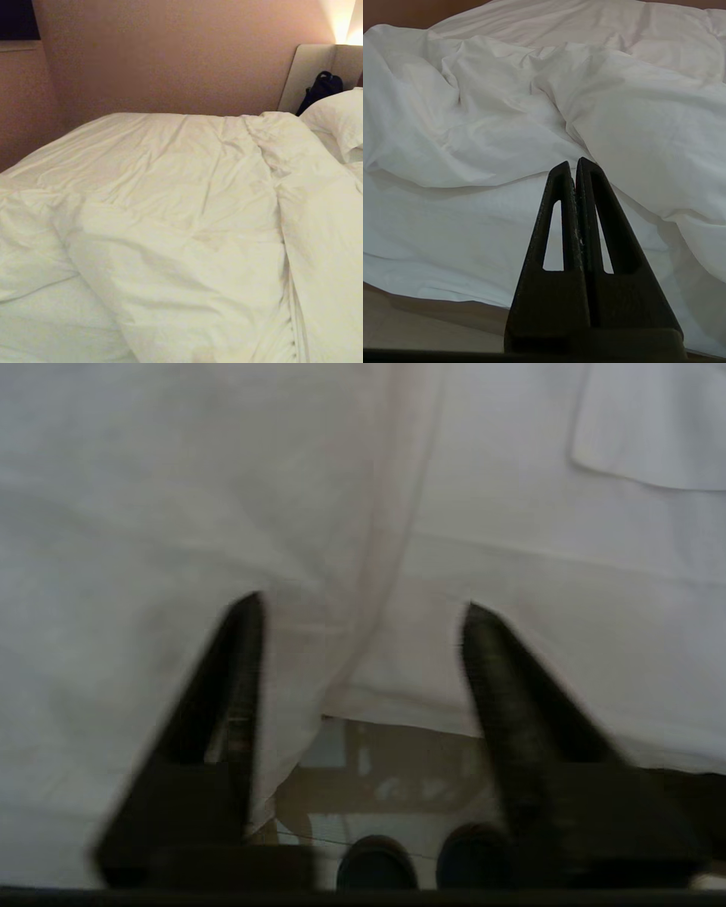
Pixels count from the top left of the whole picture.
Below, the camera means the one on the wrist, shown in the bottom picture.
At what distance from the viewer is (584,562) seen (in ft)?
0.552

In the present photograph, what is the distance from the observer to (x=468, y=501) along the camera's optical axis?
16.4cm

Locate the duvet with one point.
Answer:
(363,552)

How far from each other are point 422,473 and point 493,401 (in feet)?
0.107

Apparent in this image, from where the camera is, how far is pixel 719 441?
157mm

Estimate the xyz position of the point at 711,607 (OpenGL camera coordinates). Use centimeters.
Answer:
(11.4, 0.9, -16.9)

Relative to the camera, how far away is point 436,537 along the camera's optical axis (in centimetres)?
16.2

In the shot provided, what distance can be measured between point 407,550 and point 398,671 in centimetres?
4.6

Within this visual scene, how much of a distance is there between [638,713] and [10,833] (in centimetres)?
23.6

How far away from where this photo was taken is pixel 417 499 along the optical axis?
15.5 cm

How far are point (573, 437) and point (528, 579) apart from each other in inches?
1.84

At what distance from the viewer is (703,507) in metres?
0.162

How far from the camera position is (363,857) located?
2.465 ft

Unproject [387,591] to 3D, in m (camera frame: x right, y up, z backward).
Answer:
(0.008, 0.014, -0.164)

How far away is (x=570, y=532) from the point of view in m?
0.167
